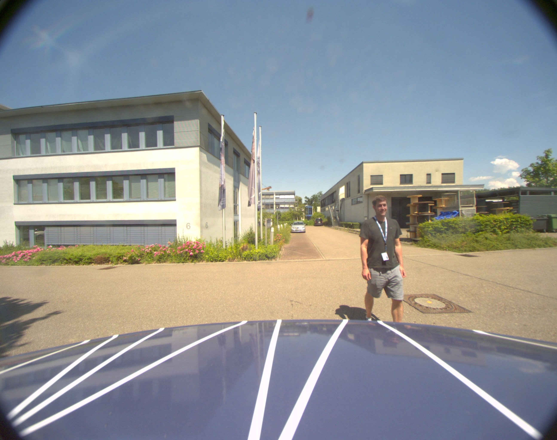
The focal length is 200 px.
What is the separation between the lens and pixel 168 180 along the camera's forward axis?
12.3 metres

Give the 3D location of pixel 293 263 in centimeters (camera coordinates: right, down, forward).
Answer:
(55, 166, 793)

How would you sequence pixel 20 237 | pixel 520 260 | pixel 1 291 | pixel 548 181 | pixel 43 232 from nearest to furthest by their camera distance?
pixel 1 291
pixel 520 260
pixel 20 237
pixel 43 232
pixel 548 181

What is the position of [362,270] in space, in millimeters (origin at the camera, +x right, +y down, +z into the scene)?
(1082, 625, 2555)

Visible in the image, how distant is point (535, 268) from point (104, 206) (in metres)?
20.5

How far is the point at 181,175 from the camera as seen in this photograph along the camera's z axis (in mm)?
11893

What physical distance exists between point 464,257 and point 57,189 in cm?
2345

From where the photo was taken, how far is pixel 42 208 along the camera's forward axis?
1340 centimetres

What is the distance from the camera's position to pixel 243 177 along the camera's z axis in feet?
66.0

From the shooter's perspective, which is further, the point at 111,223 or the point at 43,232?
the point at 43,232

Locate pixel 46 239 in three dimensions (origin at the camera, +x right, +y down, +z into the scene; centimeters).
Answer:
(-1625, 117, 1363)

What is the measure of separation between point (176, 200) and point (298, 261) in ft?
28.5

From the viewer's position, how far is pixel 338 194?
137ft

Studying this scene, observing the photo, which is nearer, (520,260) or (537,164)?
(520,260)

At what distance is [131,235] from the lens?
499 inches

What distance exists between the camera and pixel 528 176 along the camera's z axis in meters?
21.3

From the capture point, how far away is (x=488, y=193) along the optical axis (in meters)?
17.6

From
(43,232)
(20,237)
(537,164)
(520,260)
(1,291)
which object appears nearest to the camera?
(1,291)

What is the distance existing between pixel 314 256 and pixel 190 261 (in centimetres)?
542

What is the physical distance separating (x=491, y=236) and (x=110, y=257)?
1821 cm

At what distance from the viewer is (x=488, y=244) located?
852 centimetres

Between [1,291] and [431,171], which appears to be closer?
[1,291]

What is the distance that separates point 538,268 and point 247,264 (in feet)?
30.8
